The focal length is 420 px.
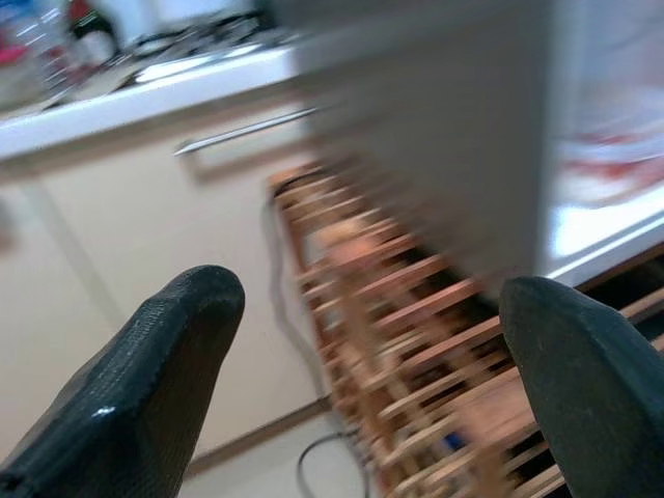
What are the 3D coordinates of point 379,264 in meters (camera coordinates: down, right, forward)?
(0.015, 0.043, 0.421)

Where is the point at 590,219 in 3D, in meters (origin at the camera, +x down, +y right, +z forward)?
(-0.024, 0.205, 0.337)

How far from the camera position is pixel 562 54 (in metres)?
0.216

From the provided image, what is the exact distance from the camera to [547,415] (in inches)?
3.24

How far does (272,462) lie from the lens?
2.965ft

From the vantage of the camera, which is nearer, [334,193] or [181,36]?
[334,193]

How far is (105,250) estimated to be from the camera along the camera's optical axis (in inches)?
23.50

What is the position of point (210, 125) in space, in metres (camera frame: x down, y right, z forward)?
(-0.170, -0.172, 0.573)

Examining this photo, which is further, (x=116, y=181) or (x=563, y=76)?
(x=116, y=181)

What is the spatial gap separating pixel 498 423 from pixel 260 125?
48.6 centimetres

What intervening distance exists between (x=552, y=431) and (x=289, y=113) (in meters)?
0.583

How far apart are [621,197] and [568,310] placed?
0.338 meters

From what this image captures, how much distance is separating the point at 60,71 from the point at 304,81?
1.118 ft

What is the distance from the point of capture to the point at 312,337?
818mm

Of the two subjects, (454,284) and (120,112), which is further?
(120,112)

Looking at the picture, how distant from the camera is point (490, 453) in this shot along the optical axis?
0.262 metres

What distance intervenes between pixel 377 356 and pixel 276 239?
0.279 meters

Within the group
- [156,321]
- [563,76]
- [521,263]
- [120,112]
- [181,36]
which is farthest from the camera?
[181,36]

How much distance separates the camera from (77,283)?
1.983 feet

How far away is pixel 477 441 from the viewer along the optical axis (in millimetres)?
251

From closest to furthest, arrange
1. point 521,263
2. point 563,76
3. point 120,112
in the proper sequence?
point 563,76 → point 521,263 → point 120,112

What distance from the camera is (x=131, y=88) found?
1.718 feet

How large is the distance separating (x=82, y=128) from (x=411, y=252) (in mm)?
428
